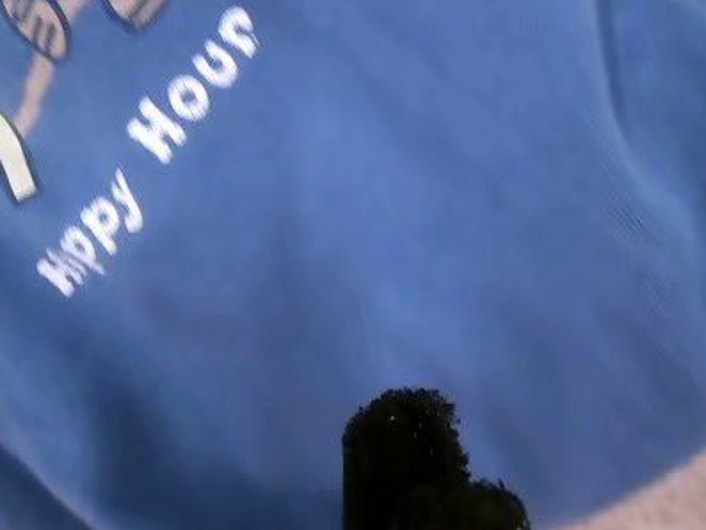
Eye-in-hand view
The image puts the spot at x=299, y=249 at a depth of 14cm.
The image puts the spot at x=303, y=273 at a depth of 14cm.
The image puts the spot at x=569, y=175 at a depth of 13cm.
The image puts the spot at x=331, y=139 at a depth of 14cm.
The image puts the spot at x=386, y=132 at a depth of 14cm.
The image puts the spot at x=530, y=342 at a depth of 14cm.
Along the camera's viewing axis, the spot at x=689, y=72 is 14cm out.
